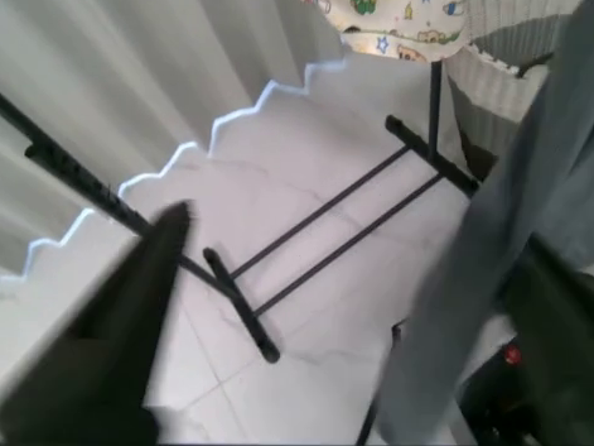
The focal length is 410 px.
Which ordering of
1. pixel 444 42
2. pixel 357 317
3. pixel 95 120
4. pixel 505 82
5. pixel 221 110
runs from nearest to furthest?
1. pixel 444 42
2. pixel 505 82
3. pixel 357 317
4. pixel 95 120
5. pixel 221 110

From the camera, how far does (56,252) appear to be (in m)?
1.413

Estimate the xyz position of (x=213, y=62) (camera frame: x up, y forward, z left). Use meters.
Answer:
(0.509, 1.297, 0.263)

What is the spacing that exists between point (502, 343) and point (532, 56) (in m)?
0.754

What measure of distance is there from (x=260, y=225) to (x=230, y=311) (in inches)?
10.92

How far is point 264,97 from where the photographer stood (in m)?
1.500

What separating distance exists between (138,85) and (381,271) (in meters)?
0.896

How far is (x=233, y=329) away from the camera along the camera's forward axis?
113.9cm

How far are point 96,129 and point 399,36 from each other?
1.000 metres

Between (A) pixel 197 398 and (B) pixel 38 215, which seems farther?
(B) pixel 38 215

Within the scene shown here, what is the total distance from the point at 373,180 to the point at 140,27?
78.6 cm

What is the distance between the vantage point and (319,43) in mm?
1428

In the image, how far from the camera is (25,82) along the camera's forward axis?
3.511 ft

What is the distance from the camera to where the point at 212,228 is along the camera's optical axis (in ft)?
4.303

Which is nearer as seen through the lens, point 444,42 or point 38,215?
point 444,42

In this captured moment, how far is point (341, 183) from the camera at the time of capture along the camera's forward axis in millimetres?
1270

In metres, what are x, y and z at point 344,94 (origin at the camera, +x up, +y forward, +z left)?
(0.448, 1.426, -0.168)

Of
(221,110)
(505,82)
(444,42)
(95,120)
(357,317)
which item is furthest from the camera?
(221,110)

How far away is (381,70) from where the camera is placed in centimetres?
143.1

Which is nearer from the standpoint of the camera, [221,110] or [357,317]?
[357,317]

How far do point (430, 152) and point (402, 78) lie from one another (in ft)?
1.166

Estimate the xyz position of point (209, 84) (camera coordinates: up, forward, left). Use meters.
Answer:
(0.461, 1.358, 0.288)

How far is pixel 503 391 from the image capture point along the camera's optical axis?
29.24 inches
